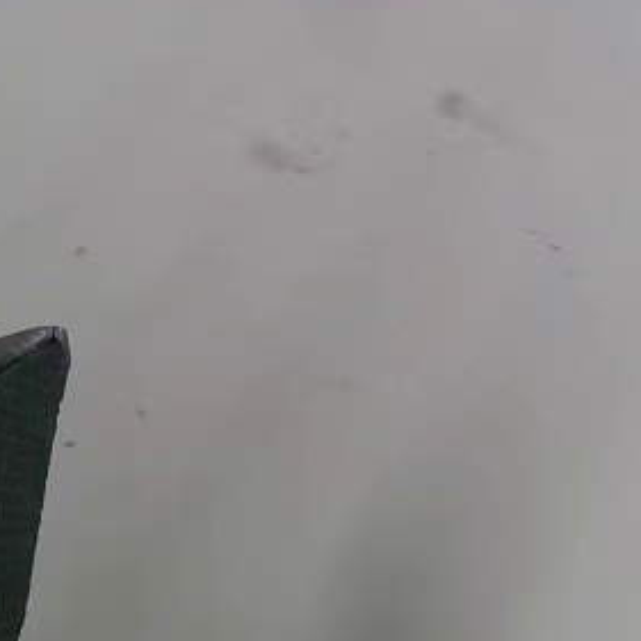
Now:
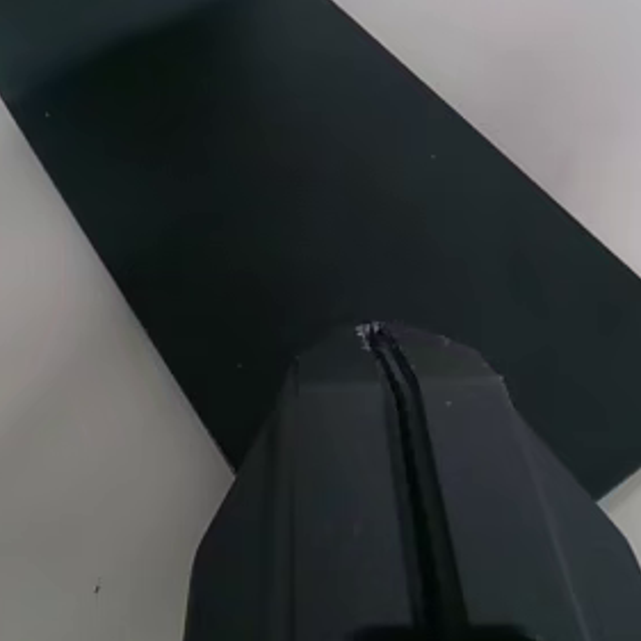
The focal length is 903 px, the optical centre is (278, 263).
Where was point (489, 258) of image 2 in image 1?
out of view
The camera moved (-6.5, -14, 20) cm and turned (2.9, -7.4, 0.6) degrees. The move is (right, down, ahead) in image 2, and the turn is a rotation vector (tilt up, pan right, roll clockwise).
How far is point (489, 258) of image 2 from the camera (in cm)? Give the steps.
Match in image 1: out of view, so can't triangulate
Depth ≈ 11.3 cm
